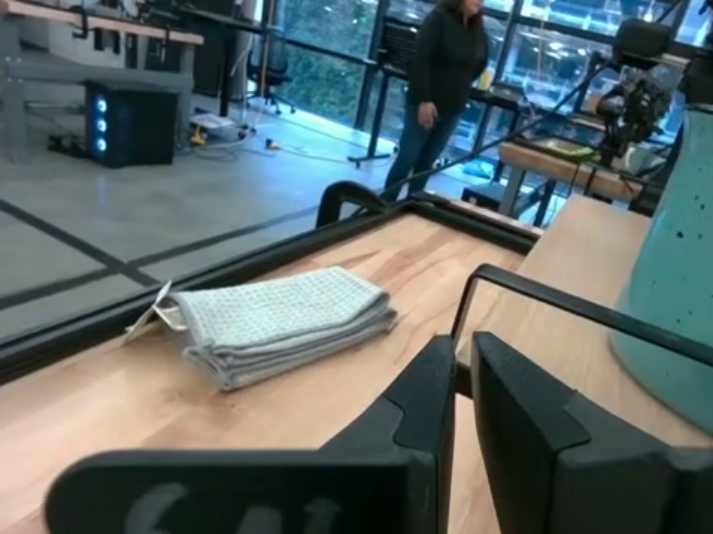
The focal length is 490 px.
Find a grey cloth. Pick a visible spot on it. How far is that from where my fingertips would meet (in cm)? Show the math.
Where the fingertips would meet: at (460, 355), depth ≈ 11.0 cm
Grey cloth: at (266, 325), depth ≈ 37.9 cm
Ahead = object depth − fingertip depth = 37.9 − 11.0 = 26.9 cm
Right of the fingertips ≈ -12.7 cm
Down from the fingertips ≈ 2.4 cm
Distance = √(ahead² + right² + down²) = √(26.9² + (-12.7)² + 2.4²) = 29.8 cm
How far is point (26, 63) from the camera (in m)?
2.678
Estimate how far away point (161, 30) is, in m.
3.140
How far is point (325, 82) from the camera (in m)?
4.930
